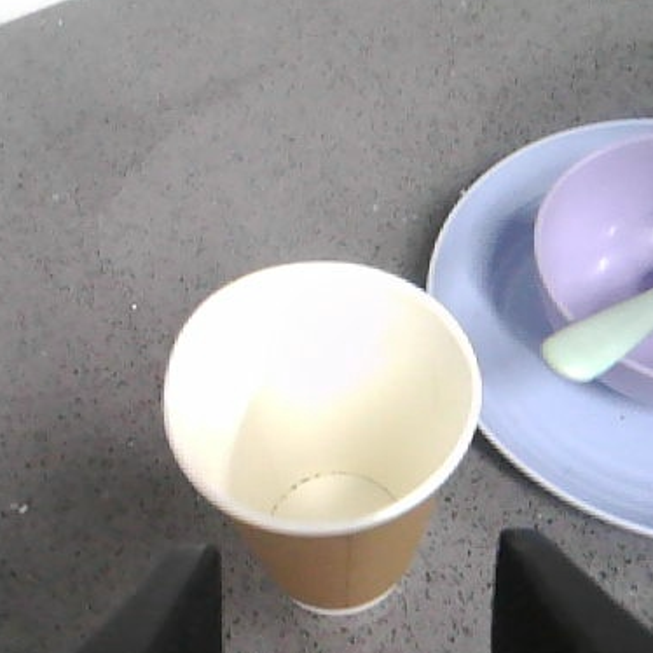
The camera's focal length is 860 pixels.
Query: If something struck the bowl at 650,199 on its left as seen in the photo, would the bowl at 650,199 move toward the edge or the middle of the frame?
a: the edge b: the middle
Result: a
Query: Is the claim 'the bowl at 650,199 is not on the right side of the photo' correct?
a: no b: yes
Result: a
